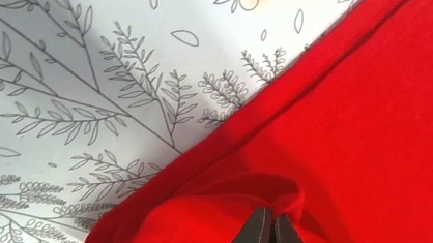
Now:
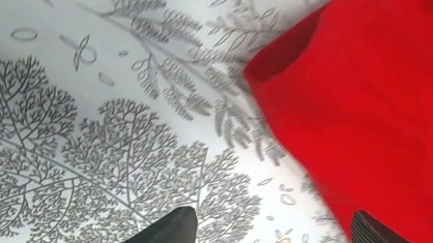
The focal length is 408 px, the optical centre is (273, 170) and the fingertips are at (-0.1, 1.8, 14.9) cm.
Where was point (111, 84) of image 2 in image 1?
out of view
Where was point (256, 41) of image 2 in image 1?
[124, 188]
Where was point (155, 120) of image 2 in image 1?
out of view
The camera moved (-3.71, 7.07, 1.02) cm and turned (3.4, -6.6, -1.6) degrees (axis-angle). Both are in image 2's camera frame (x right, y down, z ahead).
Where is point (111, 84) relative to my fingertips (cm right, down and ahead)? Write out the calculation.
Same point in image 1: out of view, so can't triangulate
Depth by eye ≈ 15.4 cm
Right of the camera = (x - centre x) * depth / focal length = (111 - 273) * 15.4 / 408 = -6.1 cm
Down from the camera = (y - centre y) * depth / focal length = (84 - 170) * 15.4 / 408 = -3.2 cm
From the fingertips = (right, down, depth) - fingertips = (-6.1, -3.2, 15.4) - (-0.1, 1.8, 14.9) = (-6.0, -5.0, 0.5) cm
Between the fingers? no
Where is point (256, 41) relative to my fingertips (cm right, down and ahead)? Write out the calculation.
Same point in image 1: (124, 188)
Lens distortion: small
Corrected for the turn = (124, 188) rotated by (-3.4, 6.6, 1.6) degrees = (174, 208)
Disparity in y = 208 - 41 = 167 px
Pixels from centre = 208 - 170 = 38 px
Depth = (focal length * move down - pixels from centre * move ahead) / disparity = (408 * 7.07 - 38 * 1.02) / 167 = (2884.56 - 38.76) / 167 = 2845.8 / 167 = 17.0 cm
Right of the camera = (x - centre x) * depth / focal length = (256 - 273) * 17.0 / 408 = -0.7 cm
Down from the camera = (y - centre y) * depth / focal length = (41 - 170) * 17.0 / 408 = -5.4 cm
From the fingertips = (right, down, depth) - fingertips = (-0.7, -5.4, 17.0) - (-0.1, 1.8, 14.9) = (-0.6, -7.2, 2.1) cm
Between the fingers? no
